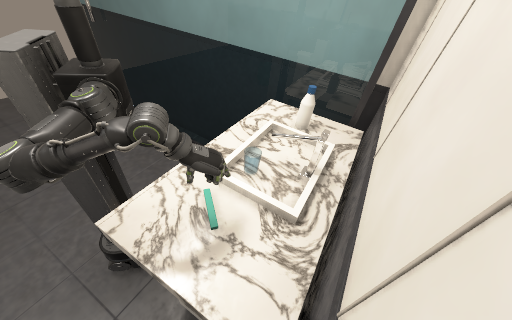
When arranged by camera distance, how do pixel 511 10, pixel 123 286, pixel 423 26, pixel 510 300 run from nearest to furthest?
pixel 510 300
pixel 511 10
pixel 423 26
pixel 123 286

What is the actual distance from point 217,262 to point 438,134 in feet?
1.738

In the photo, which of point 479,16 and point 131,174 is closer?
point 479,16

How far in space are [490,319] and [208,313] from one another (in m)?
0.488

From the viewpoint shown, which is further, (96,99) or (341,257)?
(96,99)

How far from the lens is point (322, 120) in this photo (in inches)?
46.42

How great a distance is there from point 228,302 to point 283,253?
185 mm

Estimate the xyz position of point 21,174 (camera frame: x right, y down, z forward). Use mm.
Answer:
(-447, 28, 391)

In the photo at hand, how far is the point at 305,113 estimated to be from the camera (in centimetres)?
101.3

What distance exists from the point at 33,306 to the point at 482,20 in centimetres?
195.8

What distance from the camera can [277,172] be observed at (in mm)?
817

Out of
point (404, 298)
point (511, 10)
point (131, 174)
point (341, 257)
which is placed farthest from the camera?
point (131, 174)

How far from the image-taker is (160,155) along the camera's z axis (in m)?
2.039

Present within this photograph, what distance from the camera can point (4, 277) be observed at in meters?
1.159

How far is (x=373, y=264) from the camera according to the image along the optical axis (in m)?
0.288

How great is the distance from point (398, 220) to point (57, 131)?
70.4 cm

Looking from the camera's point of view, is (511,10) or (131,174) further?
(131,174)

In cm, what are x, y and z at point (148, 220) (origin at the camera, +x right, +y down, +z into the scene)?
(-31.7, 17.9, 60.6)

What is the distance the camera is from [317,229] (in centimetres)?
64.3

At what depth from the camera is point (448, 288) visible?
14.6 cm

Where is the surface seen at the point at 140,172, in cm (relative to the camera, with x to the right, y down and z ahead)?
(-103.8, 11.2, 184.6)

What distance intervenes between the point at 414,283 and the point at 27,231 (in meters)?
2.062

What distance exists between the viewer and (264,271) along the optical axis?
0.534 m
